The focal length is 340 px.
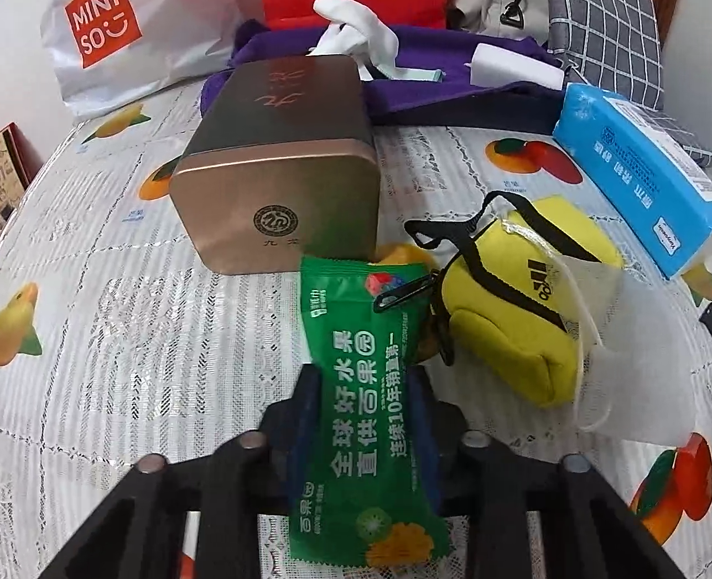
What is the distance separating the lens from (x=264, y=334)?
0.454 ft

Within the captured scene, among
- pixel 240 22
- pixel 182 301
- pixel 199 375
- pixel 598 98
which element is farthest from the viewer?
pixel 240 22

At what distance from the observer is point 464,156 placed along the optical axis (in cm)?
21.1

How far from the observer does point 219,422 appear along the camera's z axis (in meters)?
0.116

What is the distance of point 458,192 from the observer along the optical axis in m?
0.191

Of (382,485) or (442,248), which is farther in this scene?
(442,248)

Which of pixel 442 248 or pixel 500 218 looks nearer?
pixel 500 218

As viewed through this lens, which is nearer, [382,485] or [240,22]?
[382,485]

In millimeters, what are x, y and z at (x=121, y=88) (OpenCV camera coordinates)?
(-272, -230, 271)

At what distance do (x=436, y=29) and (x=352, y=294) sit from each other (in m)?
0.391

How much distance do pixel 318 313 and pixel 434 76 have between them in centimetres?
26.7

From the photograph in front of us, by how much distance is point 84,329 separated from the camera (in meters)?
0.137

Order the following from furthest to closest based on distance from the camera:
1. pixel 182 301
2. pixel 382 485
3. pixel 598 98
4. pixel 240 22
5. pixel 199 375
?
1. pixel 240 22
2. pixel 598 98
3. pixel 182 301
4. pixel 199 375
5. pixel 382 485

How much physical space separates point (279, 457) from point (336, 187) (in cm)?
9.1

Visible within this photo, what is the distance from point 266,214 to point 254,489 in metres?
0.096

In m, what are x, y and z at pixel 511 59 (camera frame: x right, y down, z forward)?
(0.129, -0.193, 0.215)

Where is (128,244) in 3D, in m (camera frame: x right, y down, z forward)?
(-0.135, -0.027, 0.169)

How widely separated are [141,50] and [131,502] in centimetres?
38.6

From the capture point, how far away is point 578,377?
0.300ft

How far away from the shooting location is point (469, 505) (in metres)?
0.064

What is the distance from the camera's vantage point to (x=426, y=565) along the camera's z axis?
0.287ft

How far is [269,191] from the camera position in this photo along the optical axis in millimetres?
117

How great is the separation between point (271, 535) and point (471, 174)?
0.219 m
